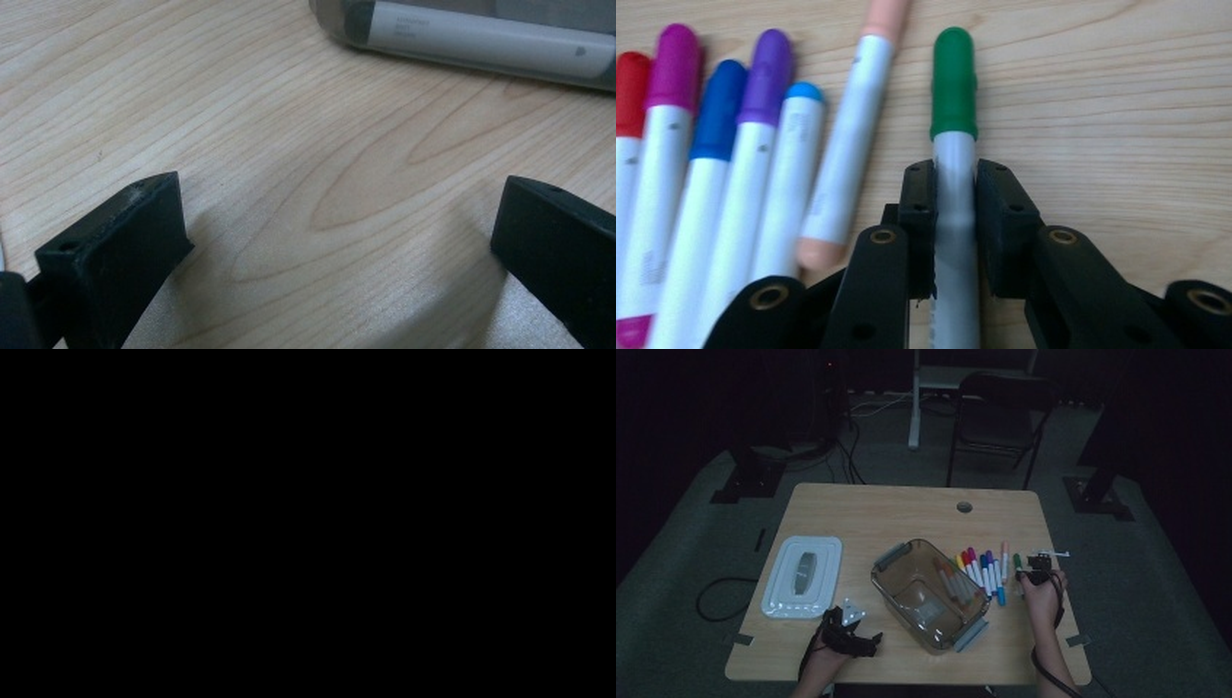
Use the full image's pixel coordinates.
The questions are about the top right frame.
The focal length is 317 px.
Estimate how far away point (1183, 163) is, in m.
0.107
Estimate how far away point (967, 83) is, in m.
0.100
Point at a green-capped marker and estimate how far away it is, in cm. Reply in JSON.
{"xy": [955, 80], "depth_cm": 9.9}
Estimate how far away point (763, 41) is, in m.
0.132
